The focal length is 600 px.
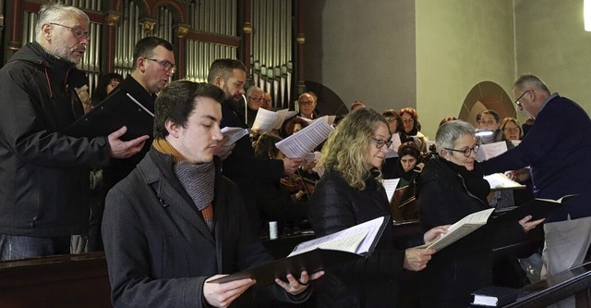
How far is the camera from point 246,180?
3.08 metres

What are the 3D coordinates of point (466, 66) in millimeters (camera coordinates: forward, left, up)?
(8289, -2373, 1215)

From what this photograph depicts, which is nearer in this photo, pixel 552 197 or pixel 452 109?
pixel 552 197

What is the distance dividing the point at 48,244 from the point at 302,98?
4427 mm

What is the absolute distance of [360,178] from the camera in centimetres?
239

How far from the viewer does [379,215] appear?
2.41 meters

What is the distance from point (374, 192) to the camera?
246cm

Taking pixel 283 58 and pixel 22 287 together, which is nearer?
pixel 22 287

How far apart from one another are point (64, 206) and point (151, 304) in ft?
3.36

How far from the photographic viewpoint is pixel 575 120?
12.7ft

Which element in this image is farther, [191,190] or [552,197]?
[552,197]

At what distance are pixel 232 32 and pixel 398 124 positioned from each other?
2.82 metres

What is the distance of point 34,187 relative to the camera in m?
2.31

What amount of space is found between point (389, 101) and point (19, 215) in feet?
19.3

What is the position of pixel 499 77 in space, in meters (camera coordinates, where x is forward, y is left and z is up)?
(8.94, -3.04, 1.14)

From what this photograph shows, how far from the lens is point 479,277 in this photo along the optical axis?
2826mm

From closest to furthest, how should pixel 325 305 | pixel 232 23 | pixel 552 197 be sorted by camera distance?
pixel 325 305, pixel 552 197, pixel 232 23

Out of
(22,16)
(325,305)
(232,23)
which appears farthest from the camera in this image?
(232,23)

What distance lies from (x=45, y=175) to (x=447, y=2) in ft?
21.9

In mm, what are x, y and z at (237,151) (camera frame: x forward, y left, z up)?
(2994, 289, 14)

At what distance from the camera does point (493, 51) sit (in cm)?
885

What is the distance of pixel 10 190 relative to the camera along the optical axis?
7.54ft

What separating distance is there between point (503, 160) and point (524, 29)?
5991mm
